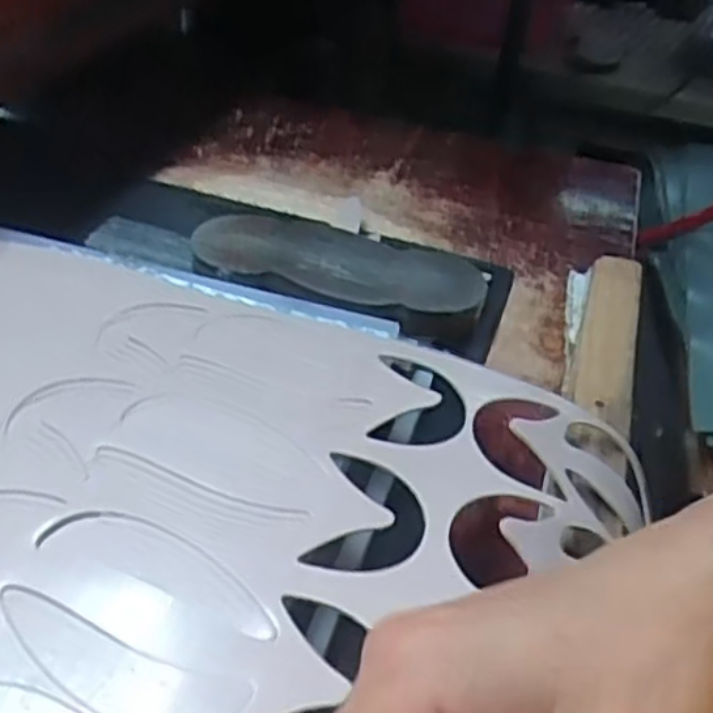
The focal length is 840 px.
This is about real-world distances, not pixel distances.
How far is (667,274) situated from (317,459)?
1.046 m

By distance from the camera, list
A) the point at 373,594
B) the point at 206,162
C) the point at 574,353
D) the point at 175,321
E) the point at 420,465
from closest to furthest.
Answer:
the point at 373,594, the point at 420,465, the point at 175,321, the point at 574,353, the point at 206,162

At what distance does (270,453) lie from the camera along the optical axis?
383 millimetres

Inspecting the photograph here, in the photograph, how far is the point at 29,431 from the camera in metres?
0.378

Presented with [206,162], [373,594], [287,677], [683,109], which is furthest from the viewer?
[683,109]

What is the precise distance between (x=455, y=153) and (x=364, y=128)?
0.096 m

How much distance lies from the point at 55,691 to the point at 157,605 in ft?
0.152

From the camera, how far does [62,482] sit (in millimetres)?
355

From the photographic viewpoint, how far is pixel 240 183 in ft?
2.352

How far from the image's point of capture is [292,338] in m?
0.459

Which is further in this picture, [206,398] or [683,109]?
[683,109]

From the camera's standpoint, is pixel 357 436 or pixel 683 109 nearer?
pixel 357 436

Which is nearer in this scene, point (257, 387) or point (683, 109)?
point (257, 387)

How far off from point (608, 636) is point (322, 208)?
55.2cm

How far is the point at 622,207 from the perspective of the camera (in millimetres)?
845

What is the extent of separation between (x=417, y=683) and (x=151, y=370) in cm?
28.1

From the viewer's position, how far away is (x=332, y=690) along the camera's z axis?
29.5 centimetres

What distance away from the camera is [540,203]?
83.7 centimetres

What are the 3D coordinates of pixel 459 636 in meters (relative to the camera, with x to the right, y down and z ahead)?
(0.022, 0.059, 0.175)

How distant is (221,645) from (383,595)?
65mm

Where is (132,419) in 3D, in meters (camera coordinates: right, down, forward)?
(-0.104, 0.029, 0.390)

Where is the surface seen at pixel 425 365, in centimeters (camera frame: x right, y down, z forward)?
(3.7, 0.5, 45.4)

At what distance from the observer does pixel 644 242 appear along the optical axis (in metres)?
1.384
